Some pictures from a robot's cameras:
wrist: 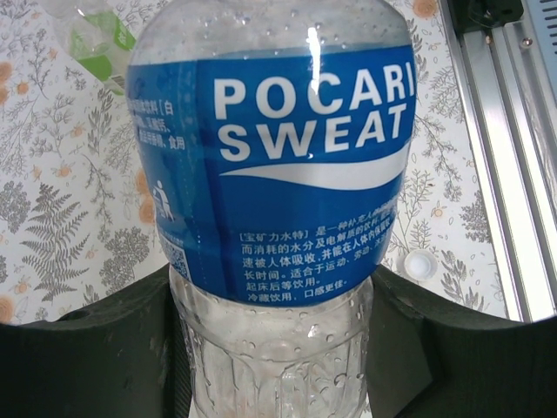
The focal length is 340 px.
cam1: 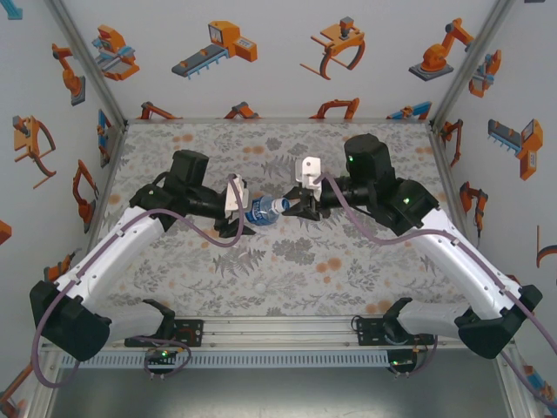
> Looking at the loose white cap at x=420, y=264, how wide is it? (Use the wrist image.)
3 cm.
